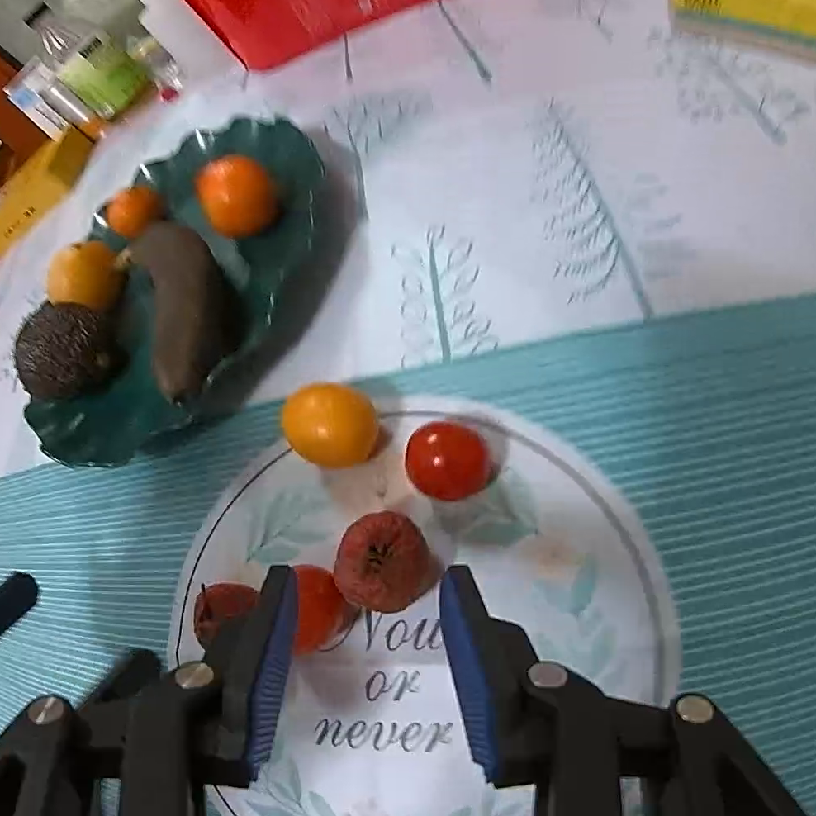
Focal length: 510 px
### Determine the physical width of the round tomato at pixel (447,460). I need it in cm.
2.8 centimetres

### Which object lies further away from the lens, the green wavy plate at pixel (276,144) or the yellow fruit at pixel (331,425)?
the green wavy plate

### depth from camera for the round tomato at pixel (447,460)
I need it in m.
0.155 metres

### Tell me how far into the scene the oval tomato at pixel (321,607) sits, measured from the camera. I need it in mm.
153 millimetres

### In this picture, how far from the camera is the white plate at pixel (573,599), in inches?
5.7 inches

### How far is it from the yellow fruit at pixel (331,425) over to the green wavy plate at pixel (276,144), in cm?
19.2 centimetres

